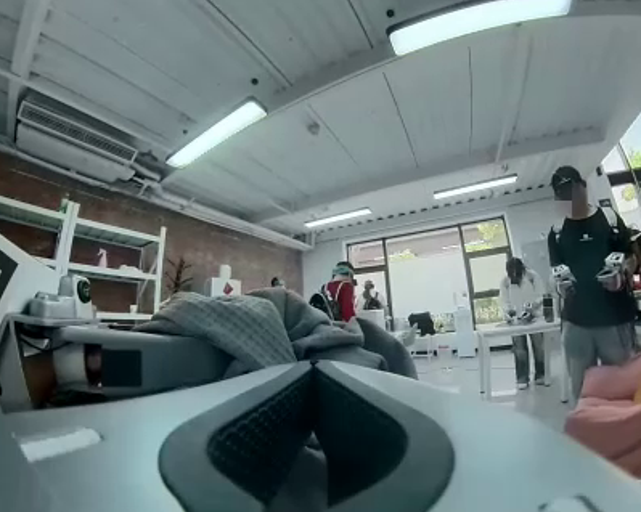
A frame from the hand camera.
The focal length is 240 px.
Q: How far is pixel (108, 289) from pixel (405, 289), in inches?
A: 196.5 in
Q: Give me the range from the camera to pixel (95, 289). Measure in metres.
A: 2.212 m
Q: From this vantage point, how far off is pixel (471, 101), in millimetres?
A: 1913 mm
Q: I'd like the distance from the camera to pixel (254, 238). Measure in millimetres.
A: 4703 mm
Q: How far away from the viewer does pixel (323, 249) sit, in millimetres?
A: 5381 mm
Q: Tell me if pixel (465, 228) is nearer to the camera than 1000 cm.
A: yep
